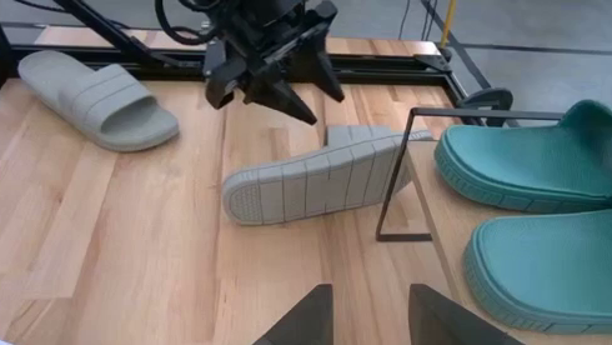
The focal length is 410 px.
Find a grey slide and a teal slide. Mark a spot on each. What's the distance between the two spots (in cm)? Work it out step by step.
Grey slide: pixel (100, 99), depth ≈ 53.6 cm
Teal slide: pixel (563, 168), depth ≈ 33.7 cm
Offset across the image ≈ 52.1 cm
Depth offset = 53.6 − 33.7 = 19.9 cm
Distance = √(offset across the image² + depth offset²) = √(52.1² + 19.9²) = 55.8 cm
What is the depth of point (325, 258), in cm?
46.7
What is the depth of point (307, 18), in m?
0.44
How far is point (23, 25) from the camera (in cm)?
66.4
